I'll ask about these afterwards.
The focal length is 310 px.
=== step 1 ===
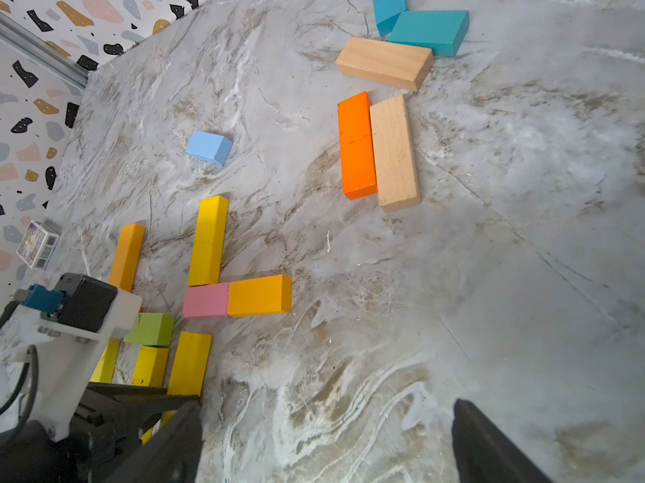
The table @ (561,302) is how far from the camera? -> 18.0 cm
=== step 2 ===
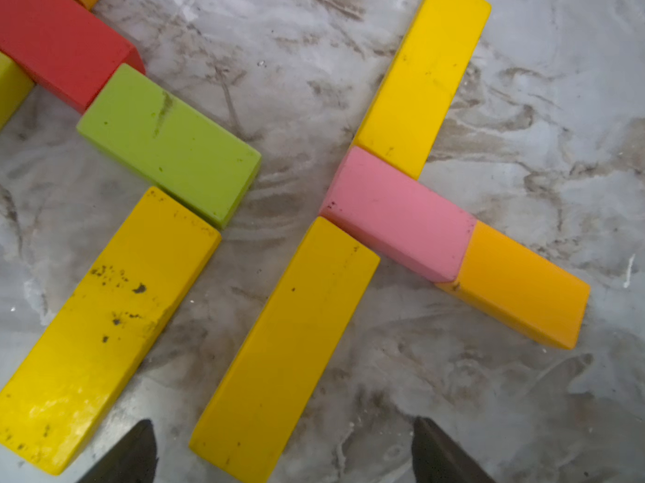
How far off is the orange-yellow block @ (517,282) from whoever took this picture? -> 13.1 cm
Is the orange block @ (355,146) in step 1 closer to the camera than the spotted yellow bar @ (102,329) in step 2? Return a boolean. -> false
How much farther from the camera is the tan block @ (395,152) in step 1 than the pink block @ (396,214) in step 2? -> 11.7 cm
